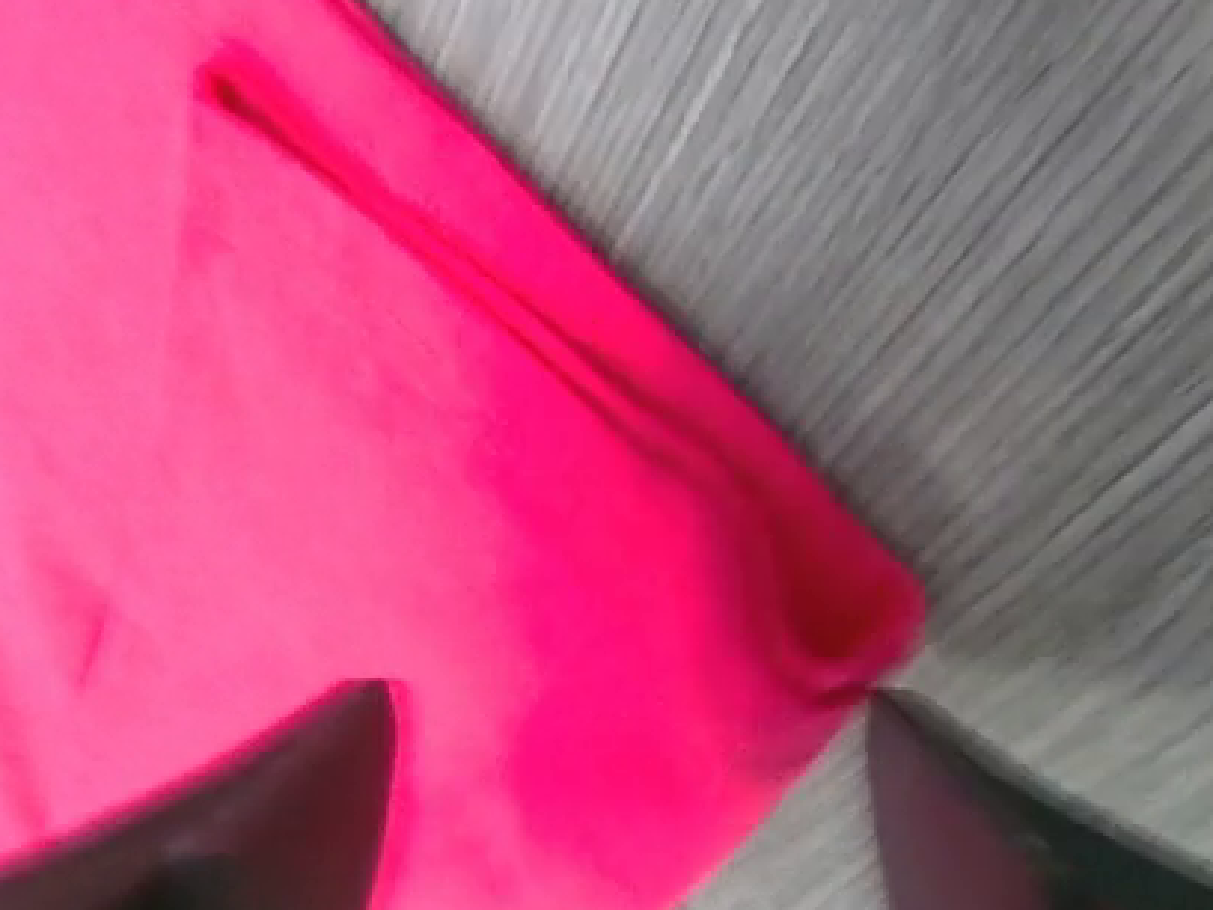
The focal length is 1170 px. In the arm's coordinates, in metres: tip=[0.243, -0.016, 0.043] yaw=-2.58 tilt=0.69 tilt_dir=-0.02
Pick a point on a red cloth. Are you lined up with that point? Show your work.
Red cloth: at (159, 382)
Where the gripper would land if lowered straight down: (733, 608)
Error right in the image ≈ -0.132 m
Error up in the image ≈ 0.006 m
Image right, in the arm's axes = (cos(yaw), sin(yaw)) = (cos(-2.58), sin(-2.58)) = (-0.846, -0.533)
Image up, in the arm's axes = (-sin(yaw), cos(yaw)) = (0.533, -0.846)
Move = error right × image right + error up × image up = -0.132 × (-0.846, -0.533) + 0.006 × (0.533, -0.846) = (0.115, 0.065) m
Target = tip + move = (0.243, -0.016) + (0.115, 0.065) = (0.358, 0.049) m
Length of the move = √(0.115² + 0.065²) = 0.132 m
Lined up (within 0.02 m)? 0.132 ≥ 0.02, so no
